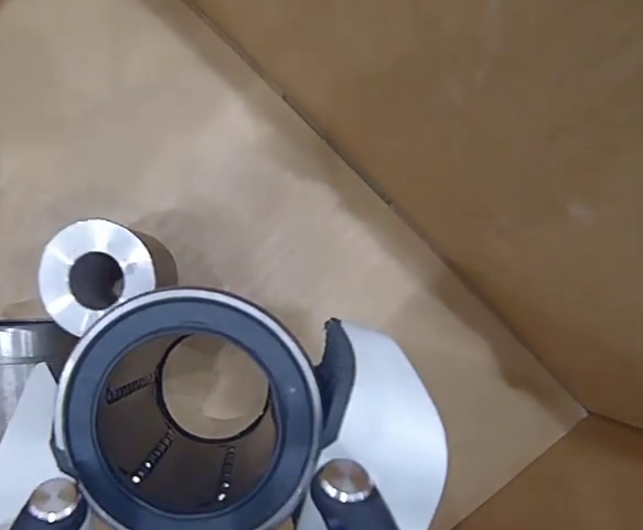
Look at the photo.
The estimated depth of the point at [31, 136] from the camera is 20.2 cm.
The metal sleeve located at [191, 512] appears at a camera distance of 8.6 cm.
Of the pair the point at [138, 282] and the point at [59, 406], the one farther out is the point at [138, 282].
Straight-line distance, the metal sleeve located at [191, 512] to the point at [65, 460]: 2.5 cm.
